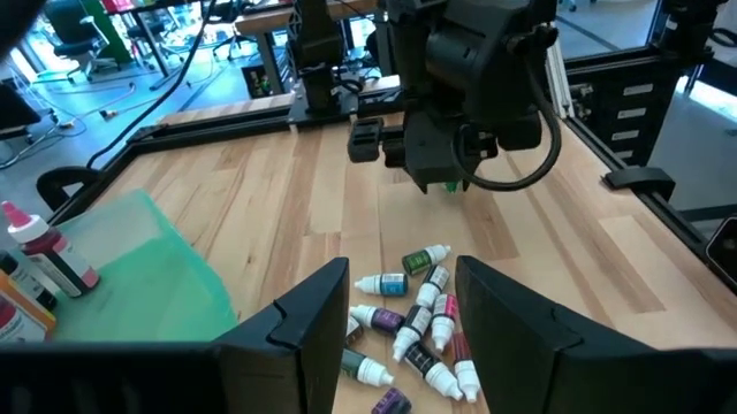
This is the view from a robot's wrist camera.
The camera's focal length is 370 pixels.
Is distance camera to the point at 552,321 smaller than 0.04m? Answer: no
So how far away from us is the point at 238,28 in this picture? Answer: 1.67m
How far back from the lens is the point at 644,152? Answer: 0.70m
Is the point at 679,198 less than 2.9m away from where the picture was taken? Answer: yes
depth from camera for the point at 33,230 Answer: 0.36m
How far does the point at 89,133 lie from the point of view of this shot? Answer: 3.22m
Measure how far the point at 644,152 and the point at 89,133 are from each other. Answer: 3.95m
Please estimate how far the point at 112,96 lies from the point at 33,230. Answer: 4.39m
